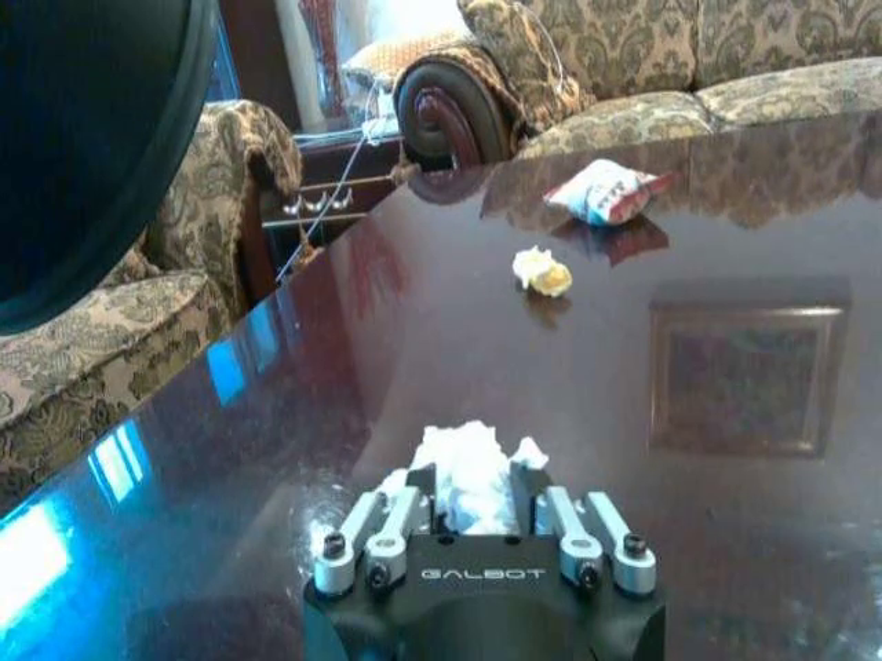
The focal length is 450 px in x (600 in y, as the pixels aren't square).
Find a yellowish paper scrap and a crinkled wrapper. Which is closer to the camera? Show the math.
Yellowish paper scrap: at (542, 271), depth ≈ 37.0 cm
Crinkled wrapper: at (605, 189), depth ≈ 46.9 cm
Comparison: 37.0 < 46.9
Closer: yellowish paper scrap
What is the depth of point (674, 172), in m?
0.577
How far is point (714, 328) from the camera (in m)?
0.278
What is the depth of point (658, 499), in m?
0.190
